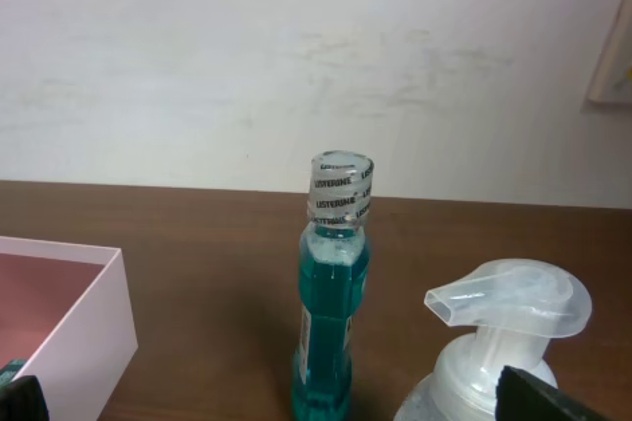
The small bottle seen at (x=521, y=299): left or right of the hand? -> Right
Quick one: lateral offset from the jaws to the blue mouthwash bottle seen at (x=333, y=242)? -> Right 39 millimeters
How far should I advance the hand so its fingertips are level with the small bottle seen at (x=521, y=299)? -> 46 millimeters
